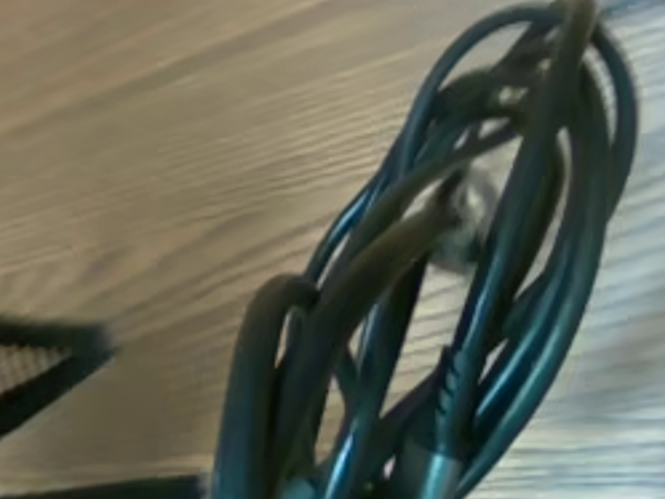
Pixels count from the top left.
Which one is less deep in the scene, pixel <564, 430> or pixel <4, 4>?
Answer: pixel <564, 430>
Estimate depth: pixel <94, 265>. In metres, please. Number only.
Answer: 0.486
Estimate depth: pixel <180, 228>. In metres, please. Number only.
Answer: 0.462
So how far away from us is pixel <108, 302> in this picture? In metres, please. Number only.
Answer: 0.479
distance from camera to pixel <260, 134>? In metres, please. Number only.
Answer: 0.445
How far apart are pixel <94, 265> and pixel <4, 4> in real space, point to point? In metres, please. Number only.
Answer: 0.183
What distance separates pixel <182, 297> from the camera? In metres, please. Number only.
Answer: 0.458
